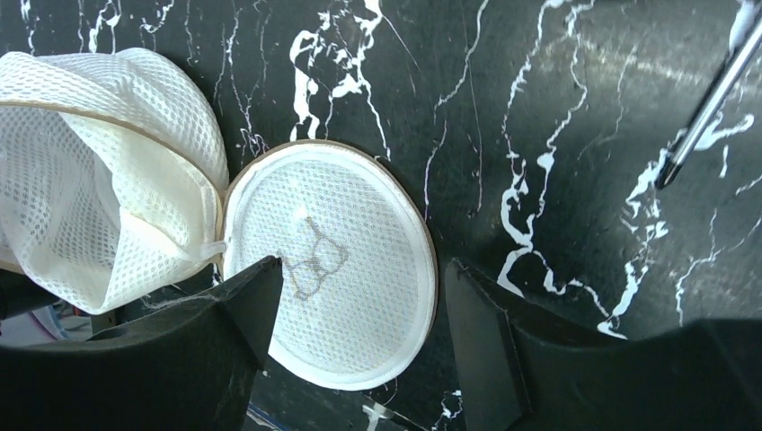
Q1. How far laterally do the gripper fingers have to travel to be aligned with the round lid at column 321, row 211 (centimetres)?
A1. left: 2.8cm

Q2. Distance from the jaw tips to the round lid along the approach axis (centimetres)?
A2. 7.6cm

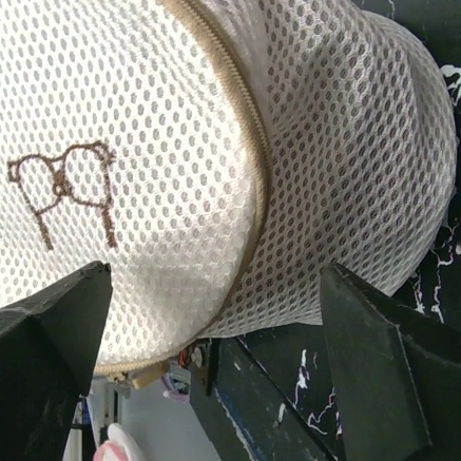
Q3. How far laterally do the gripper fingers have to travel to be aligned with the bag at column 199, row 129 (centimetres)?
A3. left: 0.2cm

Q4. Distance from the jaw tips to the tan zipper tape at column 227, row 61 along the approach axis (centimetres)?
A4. 2.9cm

